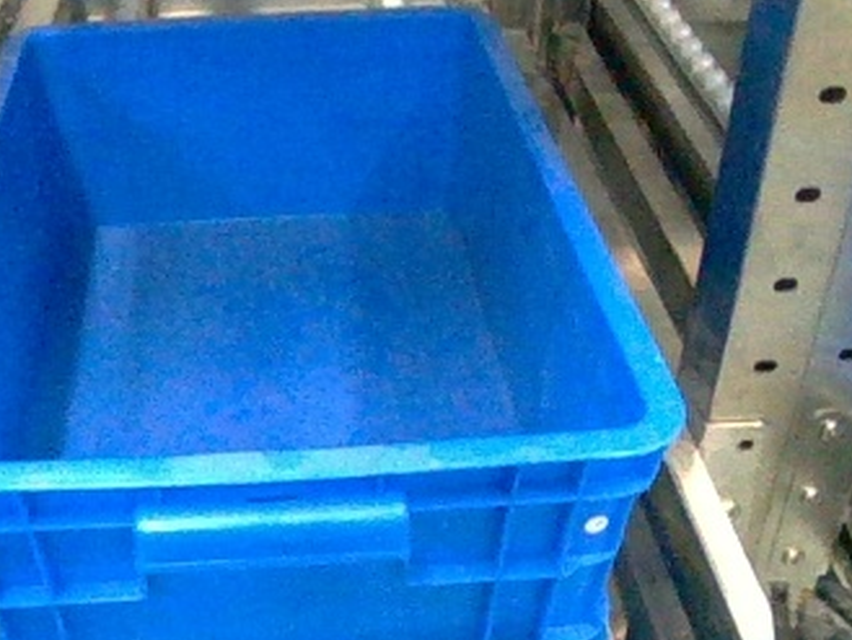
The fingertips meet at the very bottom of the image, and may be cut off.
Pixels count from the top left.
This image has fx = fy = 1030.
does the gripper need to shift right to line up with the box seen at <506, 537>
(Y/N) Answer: Y
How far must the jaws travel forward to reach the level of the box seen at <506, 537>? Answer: About 252 millimeters along the axis.
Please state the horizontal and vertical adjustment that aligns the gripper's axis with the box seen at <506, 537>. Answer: Go 75 millimeters right and 193 millimeters down.
